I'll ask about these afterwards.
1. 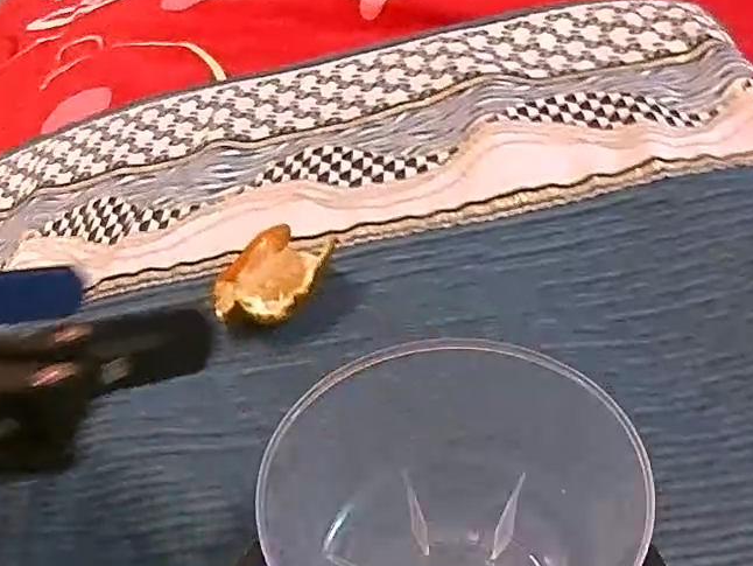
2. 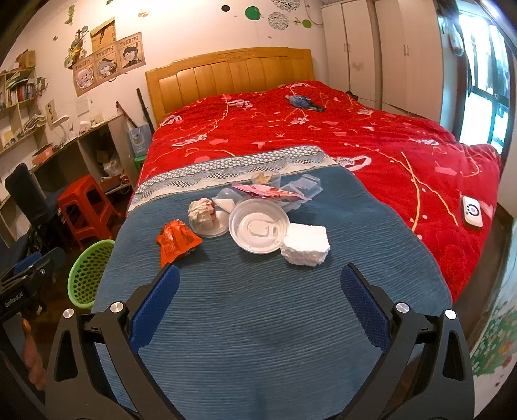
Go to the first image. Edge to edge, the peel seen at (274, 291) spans 0.04 m.
